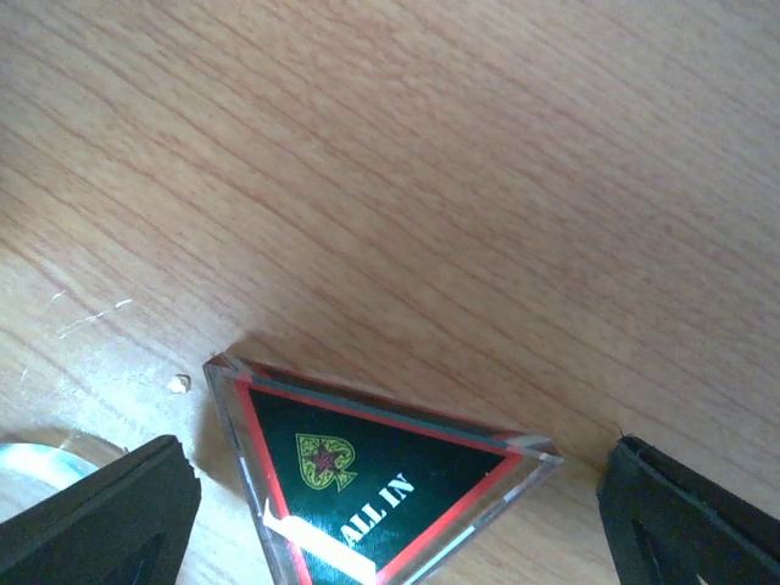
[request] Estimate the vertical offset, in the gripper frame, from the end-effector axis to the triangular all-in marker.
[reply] down by 5 mm
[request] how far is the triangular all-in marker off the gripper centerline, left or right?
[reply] left by 5 mm
